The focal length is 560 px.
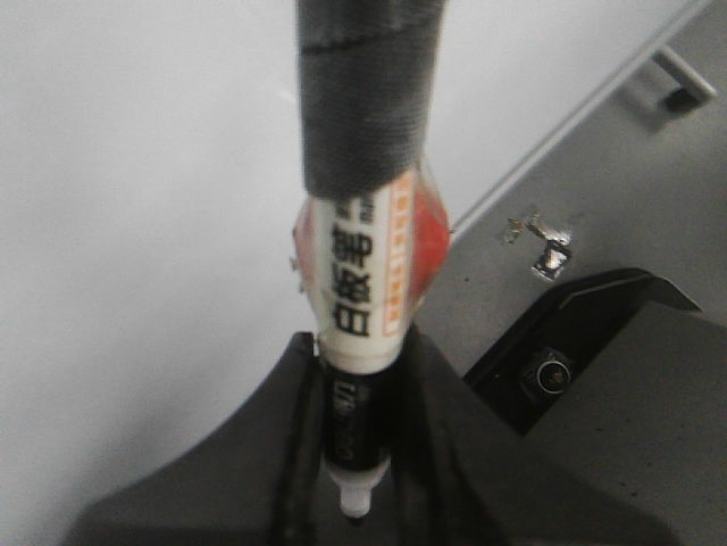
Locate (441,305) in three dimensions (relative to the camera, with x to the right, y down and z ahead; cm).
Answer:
(14.9, 11.2, 108.1)

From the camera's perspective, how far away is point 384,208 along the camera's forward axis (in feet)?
0.27

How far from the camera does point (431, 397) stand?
9.1 cm

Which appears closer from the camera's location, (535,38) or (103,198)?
(103,198)

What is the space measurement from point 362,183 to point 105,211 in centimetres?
17.8

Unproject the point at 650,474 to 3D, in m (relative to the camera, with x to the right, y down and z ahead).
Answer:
(0.312, 0.248, 0.614)

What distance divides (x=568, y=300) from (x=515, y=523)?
0.97 m

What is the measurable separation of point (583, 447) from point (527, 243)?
1.490ft

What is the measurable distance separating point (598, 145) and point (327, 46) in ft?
3.81

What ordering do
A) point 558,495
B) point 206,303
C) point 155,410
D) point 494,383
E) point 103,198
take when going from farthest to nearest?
point 494,383
point 155,410
point 206,303
point 103,198
point 558,495

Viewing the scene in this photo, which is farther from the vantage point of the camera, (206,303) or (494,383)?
(494,383)

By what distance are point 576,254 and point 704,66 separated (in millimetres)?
451

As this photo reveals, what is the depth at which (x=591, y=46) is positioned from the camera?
0.37 meters

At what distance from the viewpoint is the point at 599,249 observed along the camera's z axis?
3.564 ft

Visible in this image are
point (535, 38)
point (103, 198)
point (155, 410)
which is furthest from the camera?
point (535, 38)

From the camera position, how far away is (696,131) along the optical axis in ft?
3.68

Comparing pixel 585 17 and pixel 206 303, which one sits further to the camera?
pixel 585 17

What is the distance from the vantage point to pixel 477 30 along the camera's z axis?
295mm

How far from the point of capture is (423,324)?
3.534ft

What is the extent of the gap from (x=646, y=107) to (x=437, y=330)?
2.015 ft

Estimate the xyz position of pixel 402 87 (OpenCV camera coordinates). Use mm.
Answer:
(5, -21, 72)

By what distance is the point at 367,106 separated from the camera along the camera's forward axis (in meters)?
0.07

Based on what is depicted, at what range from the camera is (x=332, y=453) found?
0.12 metres
